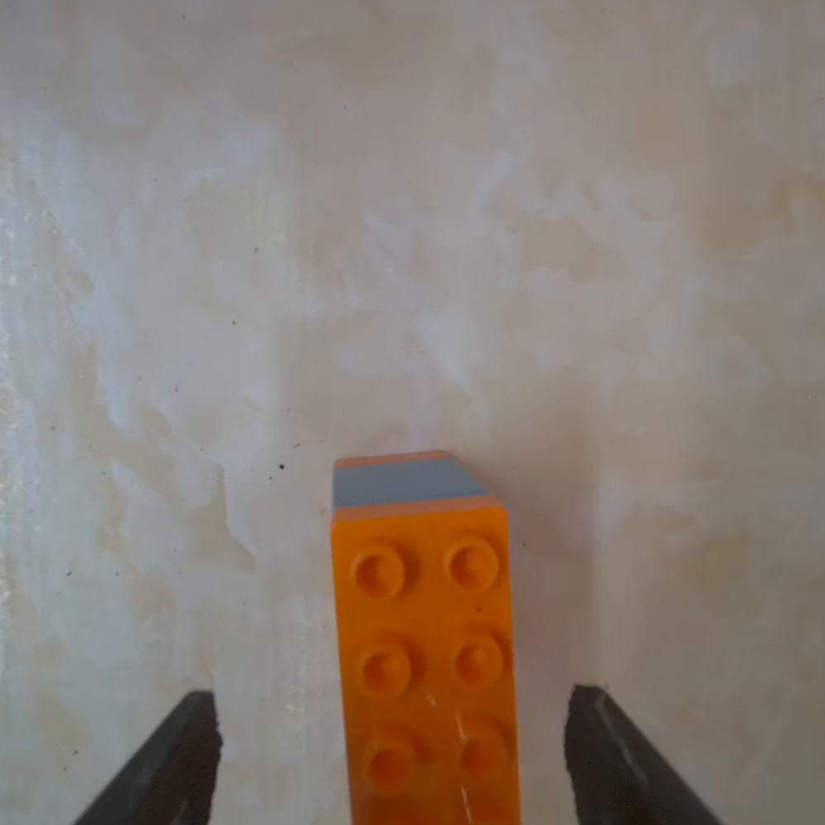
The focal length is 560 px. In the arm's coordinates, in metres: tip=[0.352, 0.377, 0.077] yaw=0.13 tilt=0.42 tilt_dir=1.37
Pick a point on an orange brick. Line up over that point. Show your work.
Orange brick: at (419, 541)
Going straight down, the gripper lands at: (388, 713)
Gap right in the picture ~ 0.006 m
Gap up in the picture ~ 0.028 m
Picture right, in the arm's axes = (cos(yaw), sin(yaw)) = (cos(0.13), sin(0.13)) = (0.992, 0.130)
Picture up, in the arm's axes = (-sin(yaw), cos(yaw)) = (-0.130, 0.992)
Move = gap right * picture right + gap up * picture up = 0.006 * (0.992, 0.130) + 0.028 * (-0.130, 0.992) = (0.002, 0.029) m
Target = tip + move = (0.352, 0.377) + (0.002, 0.029) = (0.354, 0.406) m
Length of the move = sqrt(0.002**2 + 0.029**2) = 0.029 m
Lined up already (within 0.02 m)? 0.029 >= 0.02, so no
